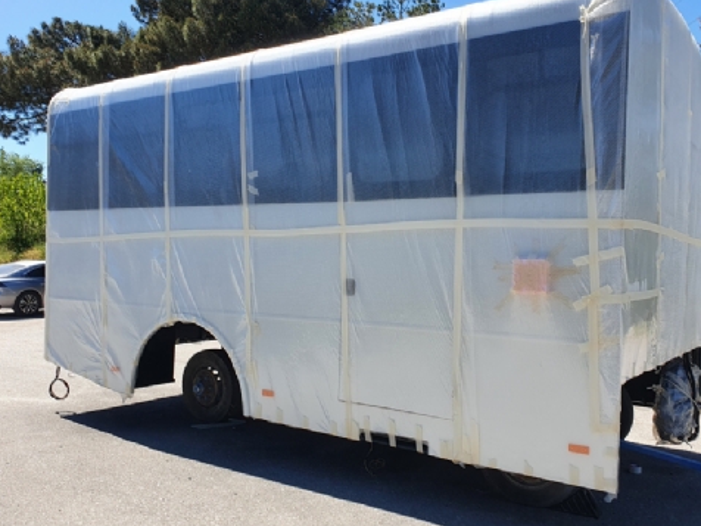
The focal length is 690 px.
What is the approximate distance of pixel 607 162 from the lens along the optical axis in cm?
410

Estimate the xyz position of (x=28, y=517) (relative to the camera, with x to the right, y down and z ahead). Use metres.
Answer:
(-2.16, 1.71, 4.67)

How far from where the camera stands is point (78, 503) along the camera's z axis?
4938 mm

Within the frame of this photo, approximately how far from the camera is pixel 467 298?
4612 millimetres

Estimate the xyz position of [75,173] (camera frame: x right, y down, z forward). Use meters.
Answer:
(-2.93, -0.96, 7.42)

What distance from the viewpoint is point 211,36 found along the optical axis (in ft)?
66.1

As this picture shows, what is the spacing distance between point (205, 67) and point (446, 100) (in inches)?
103

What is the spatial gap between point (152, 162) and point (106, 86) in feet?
3.80

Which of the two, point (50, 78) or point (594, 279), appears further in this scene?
point (50, 78)

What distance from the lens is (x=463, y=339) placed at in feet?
15.2

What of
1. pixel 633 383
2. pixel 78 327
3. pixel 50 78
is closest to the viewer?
pixel 633 383

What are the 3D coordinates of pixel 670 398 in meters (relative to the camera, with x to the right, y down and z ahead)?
(2.50, 1.06, 5.29)

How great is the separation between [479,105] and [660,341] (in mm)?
2172

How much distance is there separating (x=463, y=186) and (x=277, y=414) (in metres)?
2.50

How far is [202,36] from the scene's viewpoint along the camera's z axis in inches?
794

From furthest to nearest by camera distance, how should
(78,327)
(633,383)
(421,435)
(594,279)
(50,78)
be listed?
1. (50,78)
2. (78,327)
3. (633,383)
4. (421,435)
5. (594,279)

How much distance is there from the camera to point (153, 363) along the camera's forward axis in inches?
276

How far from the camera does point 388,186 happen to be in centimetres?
503

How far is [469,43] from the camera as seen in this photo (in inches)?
183

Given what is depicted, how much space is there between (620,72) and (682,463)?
260 centimetres

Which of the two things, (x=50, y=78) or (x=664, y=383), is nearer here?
(x=664, y=383)

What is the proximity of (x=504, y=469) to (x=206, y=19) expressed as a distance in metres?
18.6
